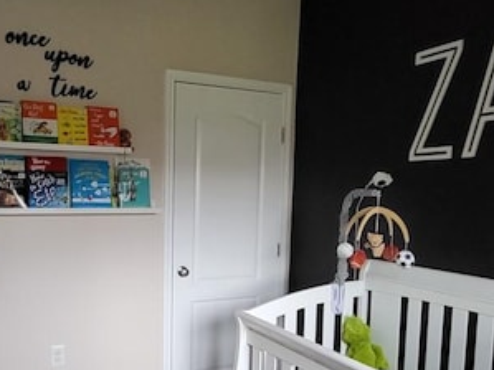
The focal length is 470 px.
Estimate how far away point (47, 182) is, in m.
2.330
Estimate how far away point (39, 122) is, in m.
2.273
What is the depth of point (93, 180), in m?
2.412
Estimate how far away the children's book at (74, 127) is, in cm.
234.4
